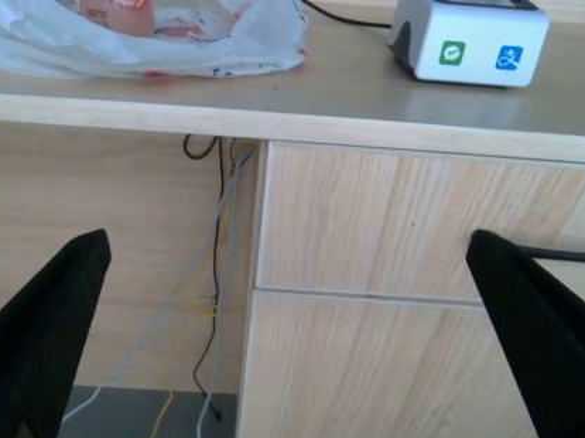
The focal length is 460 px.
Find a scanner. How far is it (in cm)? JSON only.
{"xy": [471, 40], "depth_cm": 36.0}
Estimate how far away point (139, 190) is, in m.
0.924
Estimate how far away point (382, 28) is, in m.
0.500
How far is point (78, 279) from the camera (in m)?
0.106
